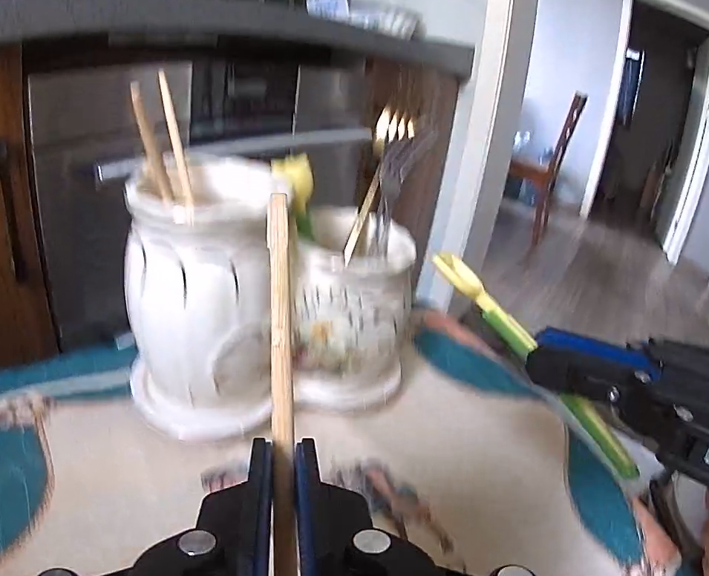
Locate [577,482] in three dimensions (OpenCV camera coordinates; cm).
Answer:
(16.5, 13.1, 27.9)

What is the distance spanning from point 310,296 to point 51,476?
0.186m

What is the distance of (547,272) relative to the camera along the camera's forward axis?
6.926 feet

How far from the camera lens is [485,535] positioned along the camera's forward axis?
235 millimetres

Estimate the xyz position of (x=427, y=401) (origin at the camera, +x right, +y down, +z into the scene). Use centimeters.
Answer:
(5.6, 8.4, 33.3)

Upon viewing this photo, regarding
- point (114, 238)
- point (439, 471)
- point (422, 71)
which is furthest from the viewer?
point (422, 71)

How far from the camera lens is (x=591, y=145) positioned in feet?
10.405

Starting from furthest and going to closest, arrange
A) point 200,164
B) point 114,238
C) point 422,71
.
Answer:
point 422,71 > point 114,238 > point 200,164

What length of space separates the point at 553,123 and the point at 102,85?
3.600 meters

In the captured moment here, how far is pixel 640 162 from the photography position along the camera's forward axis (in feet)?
13.390

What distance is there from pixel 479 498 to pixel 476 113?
1061 mm

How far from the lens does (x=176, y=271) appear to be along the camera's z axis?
0.200m

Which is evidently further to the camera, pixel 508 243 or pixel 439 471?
pixel 508 243

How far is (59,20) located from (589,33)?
3718 mm

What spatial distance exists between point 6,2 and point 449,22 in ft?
3.523

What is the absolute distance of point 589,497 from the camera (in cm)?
26.8

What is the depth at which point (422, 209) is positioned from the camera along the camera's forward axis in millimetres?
1194

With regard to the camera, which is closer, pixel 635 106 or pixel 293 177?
pixel 293 177

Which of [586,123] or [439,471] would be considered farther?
[586,123]

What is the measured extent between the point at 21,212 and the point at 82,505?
0.313 metres

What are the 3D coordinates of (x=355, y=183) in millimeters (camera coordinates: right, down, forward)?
(5, -201, 869)

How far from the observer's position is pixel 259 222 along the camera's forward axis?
20.5cm

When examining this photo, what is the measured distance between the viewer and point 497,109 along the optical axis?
108.7cm
